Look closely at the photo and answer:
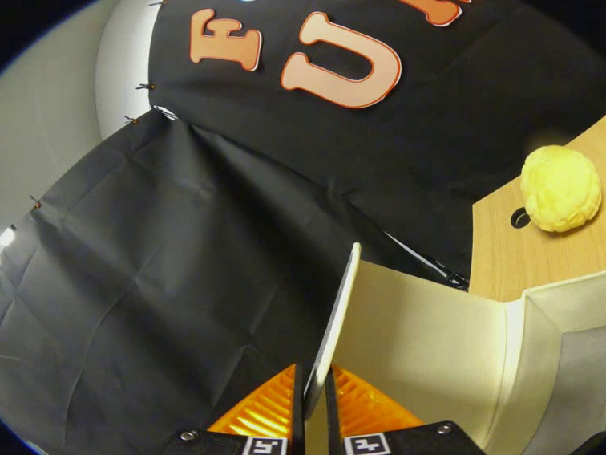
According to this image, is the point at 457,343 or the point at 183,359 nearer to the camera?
the point at 457,343

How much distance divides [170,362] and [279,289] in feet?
1.243

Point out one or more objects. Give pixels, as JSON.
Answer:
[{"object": "yellow bumpy ball", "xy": [560, 187]}]

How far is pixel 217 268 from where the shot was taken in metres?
0.693

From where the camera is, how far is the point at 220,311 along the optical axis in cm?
62.8

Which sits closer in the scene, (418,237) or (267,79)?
(267,79)

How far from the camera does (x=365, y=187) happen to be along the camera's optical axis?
0.884 metres

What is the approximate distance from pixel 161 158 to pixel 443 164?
3.301ft

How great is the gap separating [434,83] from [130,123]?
1.291 metres

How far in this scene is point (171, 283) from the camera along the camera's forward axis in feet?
2.129

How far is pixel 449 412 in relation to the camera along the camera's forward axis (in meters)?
0.133

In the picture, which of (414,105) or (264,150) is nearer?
(414,105)

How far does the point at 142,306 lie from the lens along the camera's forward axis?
59.4 cm

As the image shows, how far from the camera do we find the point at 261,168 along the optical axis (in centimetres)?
91.8

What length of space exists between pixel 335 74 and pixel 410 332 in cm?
72.6

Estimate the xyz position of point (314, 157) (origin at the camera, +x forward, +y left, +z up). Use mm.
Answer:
(895, -39, 282)

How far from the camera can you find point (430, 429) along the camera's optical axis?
0.054m

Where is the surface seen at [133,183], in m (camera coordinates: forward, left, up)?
(0.834, 0.636, 0.210)
